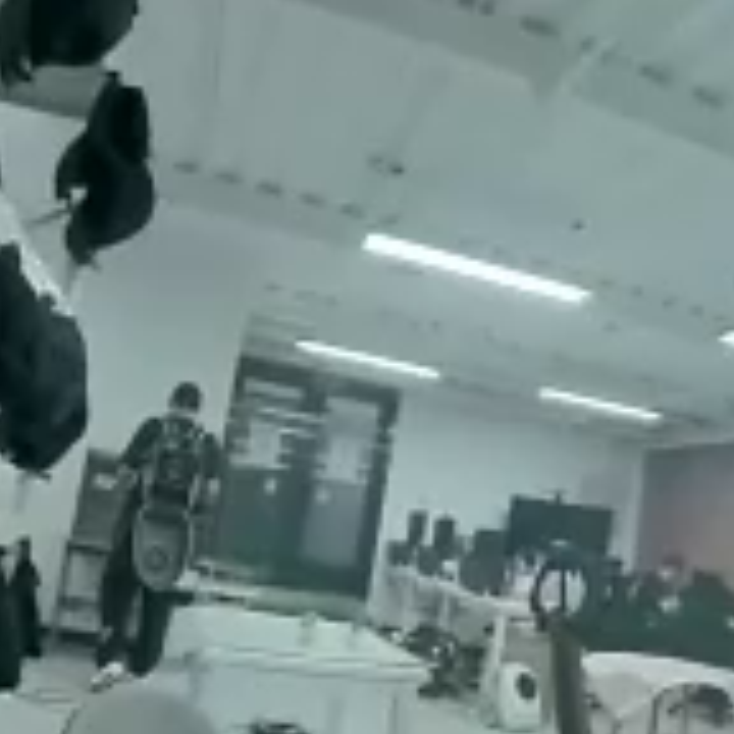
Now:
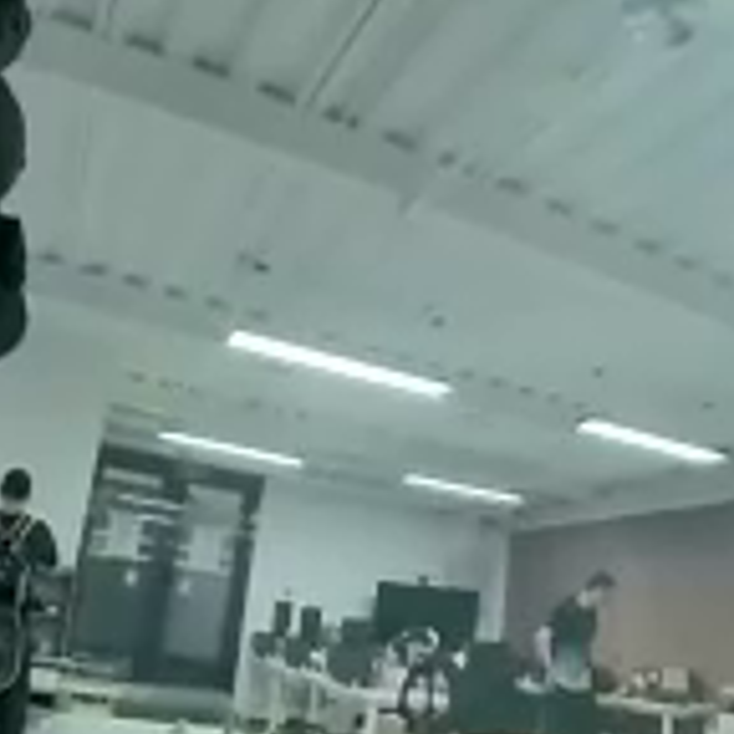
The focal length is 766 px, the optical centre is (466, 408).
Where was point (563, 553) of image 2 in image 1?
[700, 473]
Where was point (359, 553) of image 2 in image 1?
[494, 467]
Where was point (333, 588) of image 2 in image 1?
[468, 500]
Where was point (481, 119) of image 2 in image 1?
[623, 1]
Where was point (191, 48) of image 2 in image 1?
out of view
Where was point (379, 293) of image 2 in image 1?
[517, 195]
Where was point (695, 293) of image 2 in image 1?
out of view
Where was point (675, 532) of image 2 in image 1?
out of view
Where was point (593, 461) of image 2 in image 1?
out of view
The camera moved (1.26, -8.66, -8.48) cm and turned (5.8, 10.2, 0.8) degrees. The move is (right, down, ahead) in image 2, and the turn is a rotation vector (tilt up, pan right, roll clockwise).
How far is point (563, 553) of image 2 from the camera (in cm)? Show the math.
In image 1: (700, 473)
Lens distortion: small
With the camera's turn undone = (700, 473) rotated by (-5.8, -10.2, -0.8) degrees = (561, 546)
Shift in y = 546 - 553 = -7 px, too small to triangulate
Estimated depth ≈ 535.7 cm
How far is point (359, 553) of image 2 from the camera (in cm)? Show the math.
In image 1: (494, 467)
Lens distortion: small
With the camera's turn undone = (494, 467) rotated by (-5.8, -10.2, -0.8) degrees = (358, 548)
Shift in y = 548 - 553 = -5 px, too small to triangulate
Estimated depth ≈ 470.3 cm
